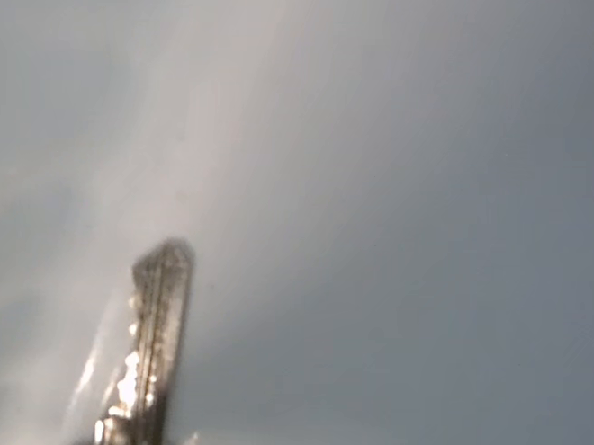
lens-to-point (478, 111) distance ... 71 mm
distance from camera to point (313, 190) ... 74 mm
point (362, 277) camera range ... 76 mm
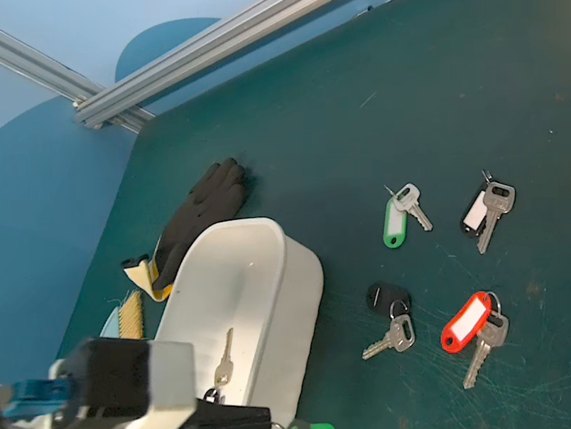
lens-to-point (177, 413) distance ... 233 mm
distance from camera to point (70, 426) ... 229 mm
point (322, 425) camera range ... 400 mm
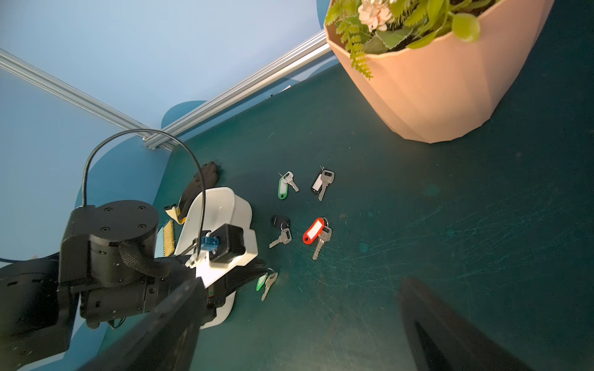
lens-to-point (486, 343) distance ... 62 mm
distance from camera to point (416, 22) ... 162 mm
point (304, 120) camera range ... 487 mm
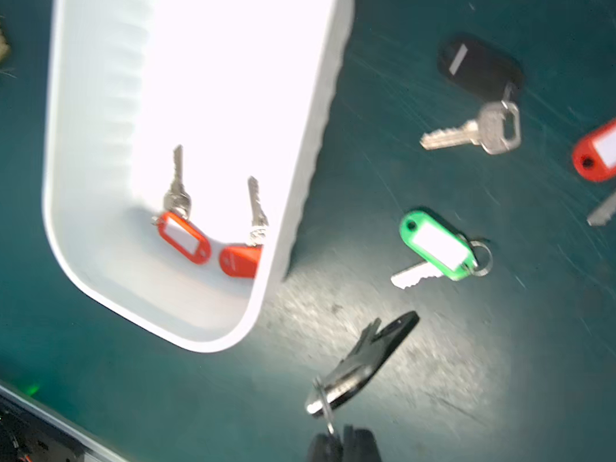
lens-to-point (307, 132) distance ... 199 mm
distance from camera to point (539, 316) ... 223 mm
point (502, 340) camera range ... 233 mm
